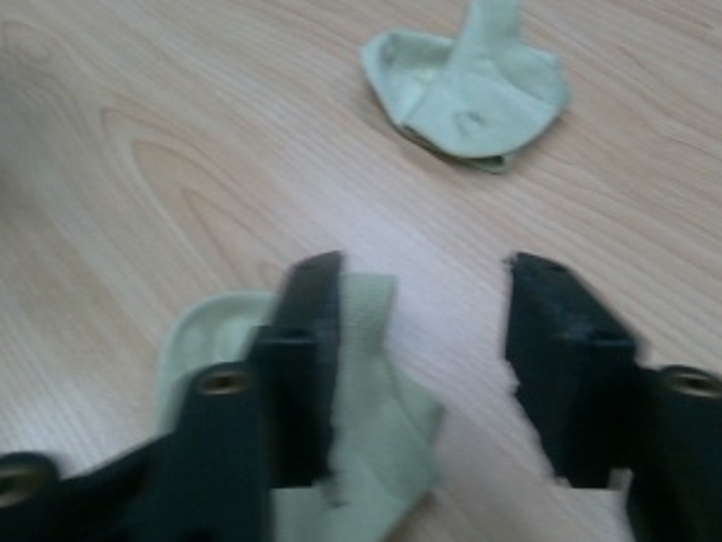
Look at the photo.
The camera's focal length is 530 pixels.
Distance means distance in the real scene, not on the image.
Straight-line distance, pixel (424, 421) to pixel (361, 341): 3.2 cm.
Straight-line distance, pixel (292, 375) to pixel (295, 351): 0.3 cm.
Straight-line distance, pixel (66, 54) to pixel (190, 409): 26.8 cm.
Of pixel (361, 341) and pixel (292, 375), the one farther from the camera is pixel (361, 341).
